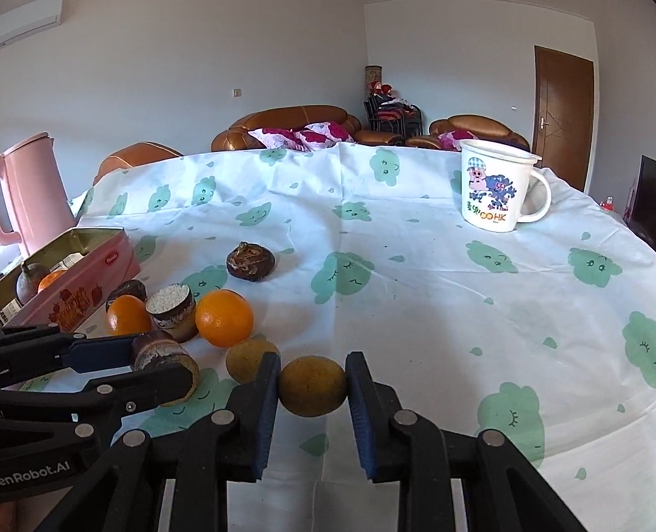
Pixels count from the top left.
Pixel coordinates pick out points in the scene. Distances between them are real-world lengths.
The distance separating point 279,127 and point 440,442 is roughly 3.10m.
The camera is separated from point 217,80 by 2.35m.
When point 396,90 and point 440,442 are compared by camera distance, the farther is point 396,90.
